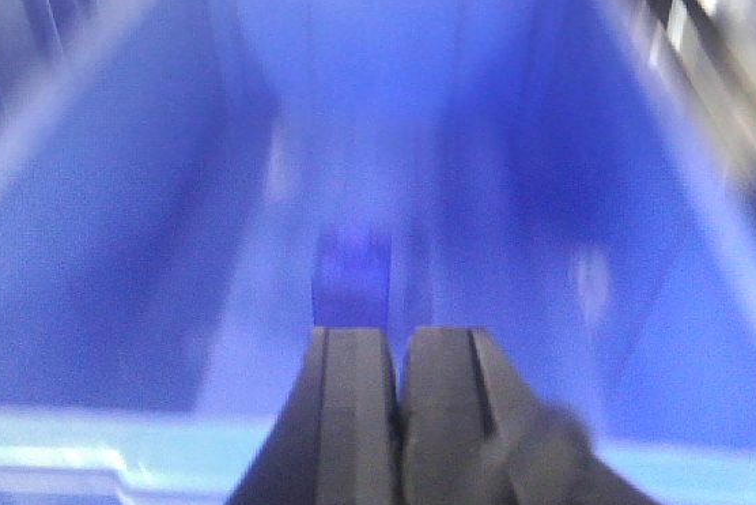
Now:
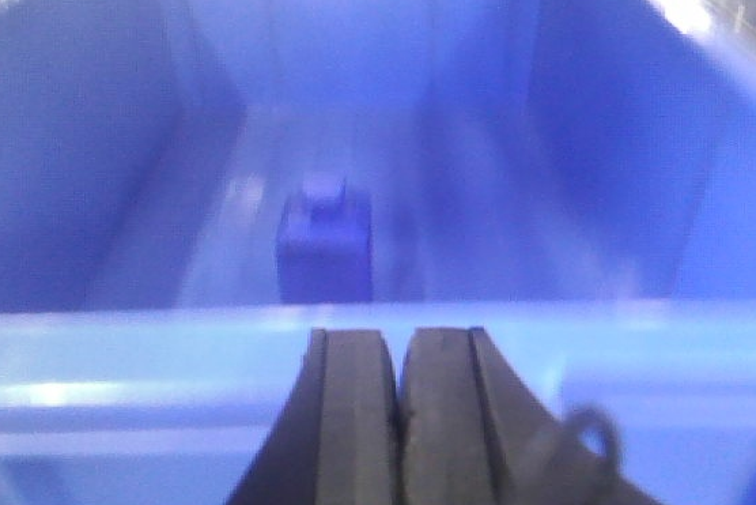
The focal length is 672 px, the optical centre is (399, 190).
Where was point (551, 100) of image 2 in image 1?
[558, 134]
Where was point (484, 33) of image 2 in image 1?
[504, 62]
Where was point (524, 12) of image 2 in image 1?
[542, 46]
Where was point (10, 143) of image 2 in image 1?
[97, 183]
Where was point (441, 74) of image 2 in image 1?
[461, 94]
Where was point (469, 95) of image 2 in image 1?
[486, 115]
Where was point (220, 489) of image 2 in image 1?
out of view
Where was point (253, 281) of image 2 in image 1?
[287, 292]
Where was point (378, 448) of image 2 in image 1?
on the gripper
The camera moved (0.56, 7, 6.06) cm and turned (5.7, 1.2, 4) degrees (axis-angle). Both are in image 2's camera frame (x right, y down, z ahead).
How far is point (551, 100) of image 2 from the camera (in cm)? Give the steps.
Same point in image 1: (558, 134)
Lens distortion: small
With the camera's turn undone = (558, 134) rotated by (-5.7, -1.2, -4) degrees = (541, 191)
Disparity in y = 191 - 100 = 91 px
Pixels from centre = 191 - 190 = 1 px
Depth = (focal length * move down - pixels from centre * move ahead) / disparity = (672 * 7 - 1 * 6.06) / 91 = (4704 - 6.06) / 91 = 4697.94 / 91 = 51.6 cm
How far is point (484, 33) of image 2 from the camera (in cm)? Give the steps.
Same point in image 1: (504, 62)
Lens distortion: small
With the camera's turn undone = (504, 62) rotated by (-5.7, -1.2, -4) degrees = (482, 124)
Disparity in y = 124 - 33 = 91 px
Pixels from centre = 124 - 190 = -66 px
Depth = (focal length * move down - pixels from centre * move ahead) / disparity = (672 * 7 - (-66) * 6.06) / 91 = (4704 - (-399.96)) / 91 = 5103.96 / 91 = 56.1 cm
